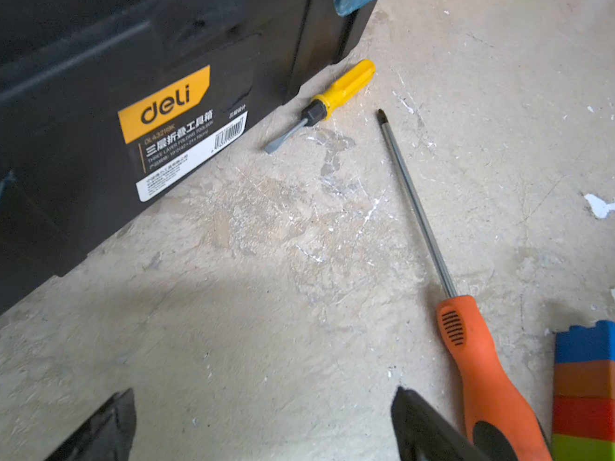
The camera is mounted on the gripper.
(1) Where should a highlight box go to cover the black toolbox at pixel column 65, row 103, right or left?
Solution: left
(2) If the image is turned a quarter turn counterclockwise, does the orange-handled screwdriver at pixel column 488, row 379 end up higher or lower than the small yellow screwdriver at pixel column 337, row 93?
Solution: higher
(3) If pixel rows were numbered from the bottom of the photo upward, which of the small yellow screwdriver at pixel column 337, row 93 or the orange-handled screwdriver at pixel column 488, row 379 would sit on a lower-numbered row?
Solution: the orange-handled screwdriver
